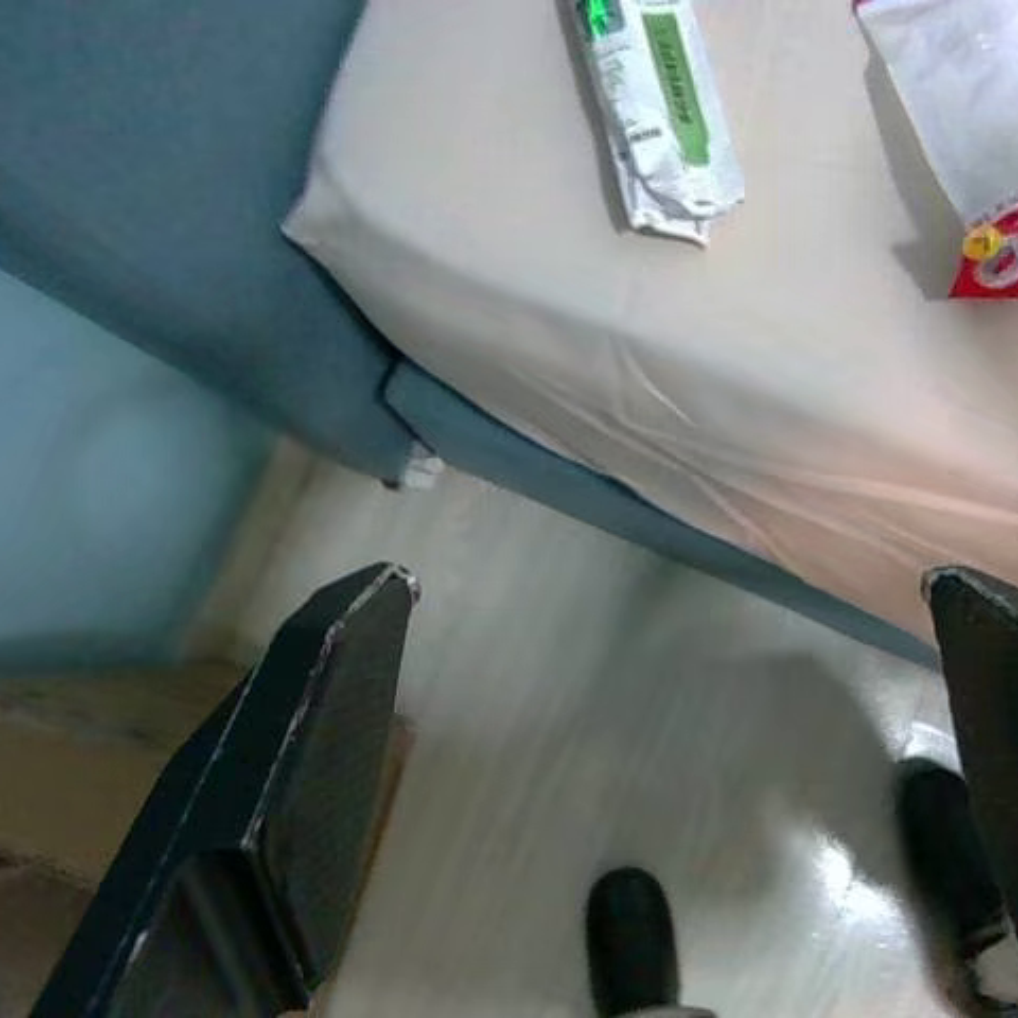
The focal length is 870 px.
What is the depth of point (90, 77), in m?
0.274
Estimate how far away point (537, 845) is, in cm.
69.0
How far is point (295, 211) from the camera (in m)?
0.397
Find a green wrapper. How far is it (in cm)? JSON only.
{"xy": [652, 96], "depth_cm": 36.3}
